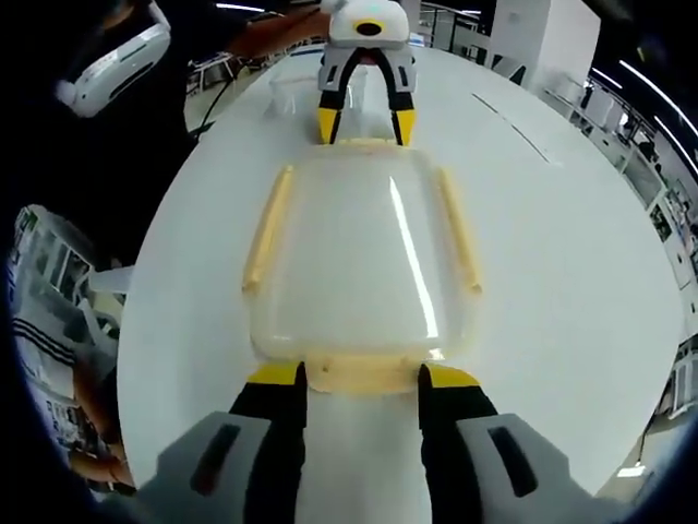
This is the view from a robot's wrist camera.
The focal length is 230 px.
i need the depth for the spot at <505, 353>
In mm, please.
The spot at <505, 353> sits about 126 millimeters away.
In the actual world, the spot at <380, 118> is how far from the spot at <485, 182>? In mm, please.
Somewhere around 175 millimeters.
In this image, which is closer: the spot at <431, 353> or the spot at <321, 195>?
I'd say the spot at <431, 353>.
